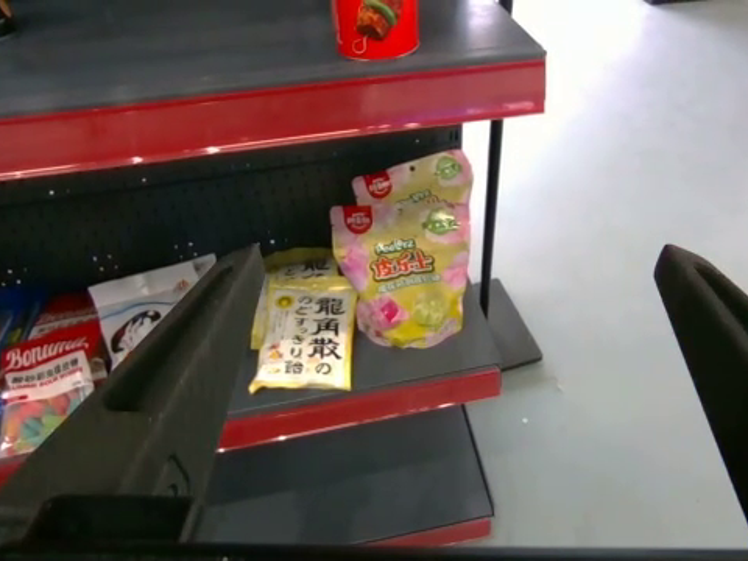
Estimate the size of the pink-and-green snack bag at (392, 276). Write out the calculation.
Real size ~ 15.1 cm
Edges: (348, 278), (467, 274)
Apparent size = sqrt((467 - 348)**2 + (278 - 274)**2) = 119 px
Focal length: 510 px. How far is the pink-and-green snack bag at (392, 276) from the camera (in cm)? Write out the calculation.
Distance = focal length * real size / apparent size = 510 * 15.1 / 119 = 64.7 cm
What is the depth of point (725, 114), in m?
2.147
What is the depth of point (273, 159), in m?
0.726
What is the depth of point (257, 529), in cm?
92.7
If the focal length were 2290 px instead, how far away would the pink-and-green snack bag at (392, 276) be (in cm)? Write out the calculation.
Distance = focal length * real size / apparent size = 2290 * 15.1 / 119 = 290.6 cm
